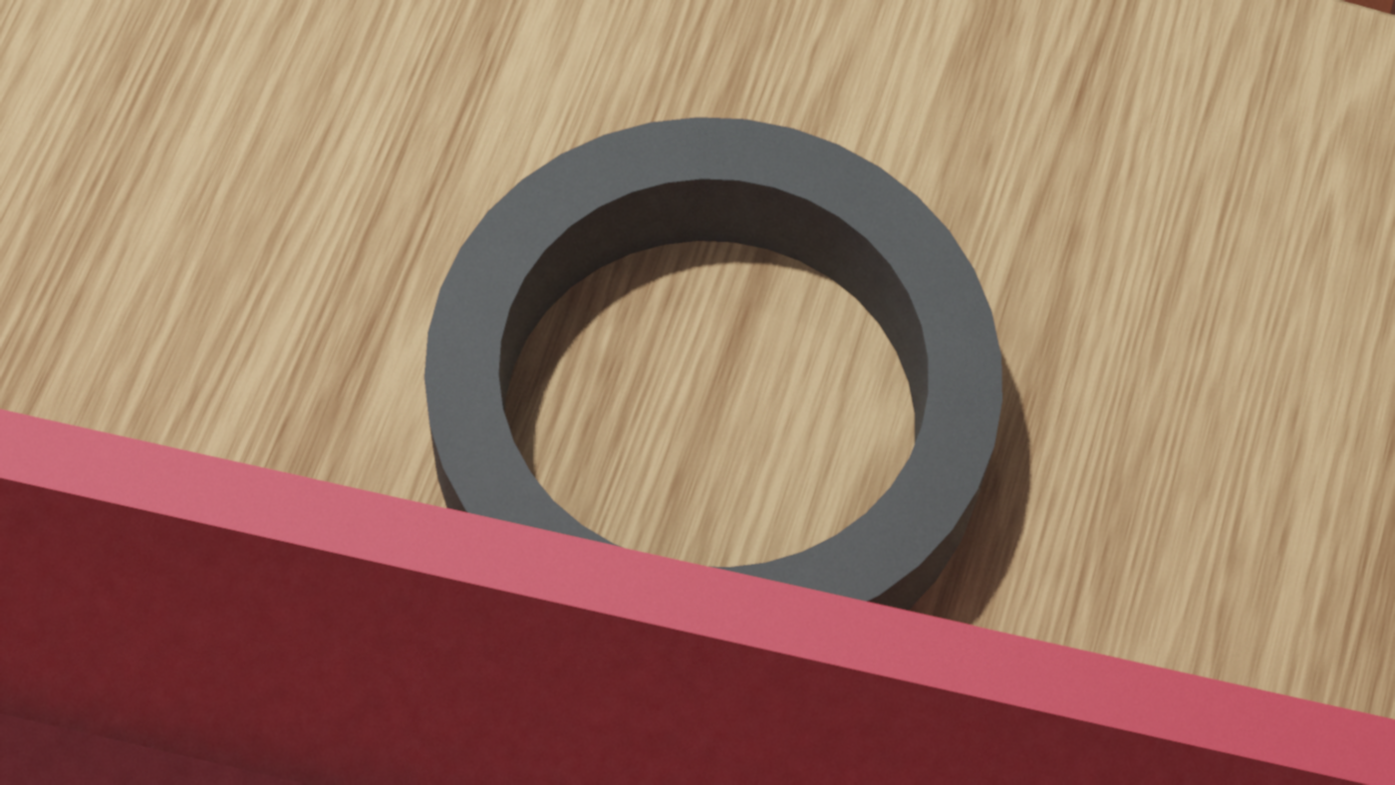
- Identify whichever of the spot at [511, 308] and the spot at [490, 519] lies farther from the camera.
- the spot at [511, 308]
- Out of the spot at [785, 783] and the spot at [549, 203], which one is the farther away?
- The spot at [549, 203] is further away.
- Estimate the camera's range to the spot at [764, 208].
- 49.9 cm, roughly.
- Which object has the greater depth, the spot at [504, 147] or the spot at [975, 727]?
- My answer is the spot at [504, 147].
